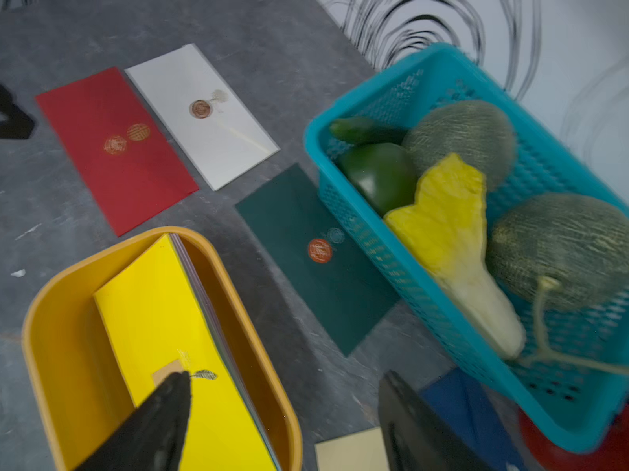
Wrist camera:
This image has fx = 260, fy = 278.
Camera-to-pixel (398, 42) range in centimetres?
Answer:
45
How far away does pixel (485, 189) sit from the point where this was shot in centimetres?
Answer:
32
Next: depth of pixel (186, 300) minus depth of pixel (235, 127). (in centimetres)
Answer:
-14
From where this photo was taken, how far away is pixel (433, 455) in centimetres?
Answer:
6
